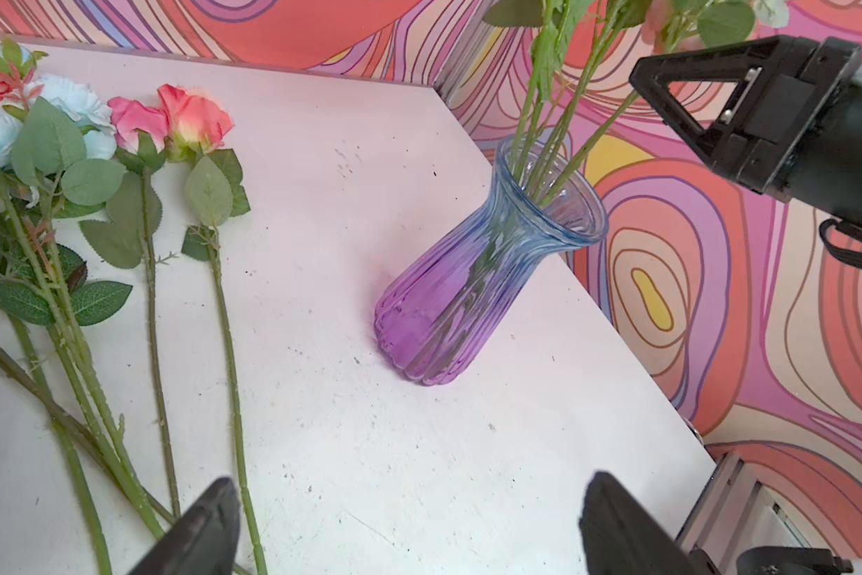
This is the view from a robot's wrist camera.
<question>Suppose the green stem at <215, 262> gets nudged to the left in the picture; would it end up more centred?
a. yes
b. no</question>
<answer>b</answer>
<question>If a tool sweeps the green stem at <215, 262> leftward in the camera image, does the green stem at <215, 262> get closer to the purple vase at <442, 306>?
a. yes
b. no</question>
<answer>b</answer>
